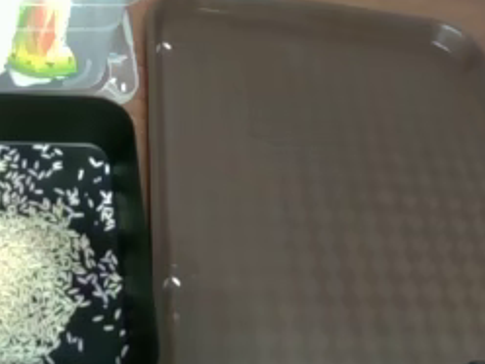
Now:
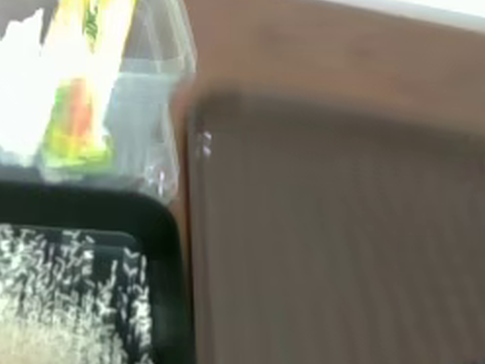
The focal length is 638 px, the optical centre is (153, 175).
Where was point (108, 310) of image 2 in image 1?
[77, 206]
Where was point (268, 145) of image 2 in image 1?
[226, 42]
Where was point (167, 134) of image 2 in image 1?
[128, 37]
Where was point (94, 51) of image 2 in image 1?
out of view
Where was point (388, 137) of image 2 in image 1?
[341, 27]
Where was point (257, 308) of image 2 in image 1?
[209, 197]
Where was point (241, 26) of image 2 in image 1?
out of view
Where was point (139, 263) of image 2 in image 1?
[103, 171]
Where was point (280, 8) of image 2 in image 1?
out of view
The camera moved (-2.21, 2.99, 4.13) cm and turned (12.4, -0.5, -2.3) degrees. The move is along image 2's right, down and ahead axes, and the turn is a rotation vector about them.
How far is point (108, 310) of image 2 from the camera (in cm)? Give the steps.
In image 1: (77, 206)
Lens distortion: small
With the camera's turn undone = (77, 206) rotated by (-12.4, 0.5, 2.3) degrees = (76, 345)
Shift in y = 345 - 310 = 35 px
Pixels from centre = 345 - 175 = 170 px
Depth = (focal length * move down - pixels from centre * move ahead) / shift = (638 * 2.99 - 170 * 4.13) / 35 = (1907.62 - 702.1) / 35 = 1205.52 / 35 = 34.4 cm
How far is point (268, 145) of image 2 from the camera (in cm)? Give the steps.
In image 1: (226, 42)
Lens distortion: small
With the camera's turn undone = (226, 42) rotated by (-12.4, 0.5, 2.3) degrees = (233, 185)
Shift in y = 185 - 145 = 40 px
Pixels from centre = 185 - 175 = 10 px
Depth = (focal length * move down - pixels from centre * move ahead) / shift = (638 * 2.99 - 10 * 4.13) / 40 = (1907.62 - 41.3) / 40 = 1866.32 / 40 = 46.7 cm
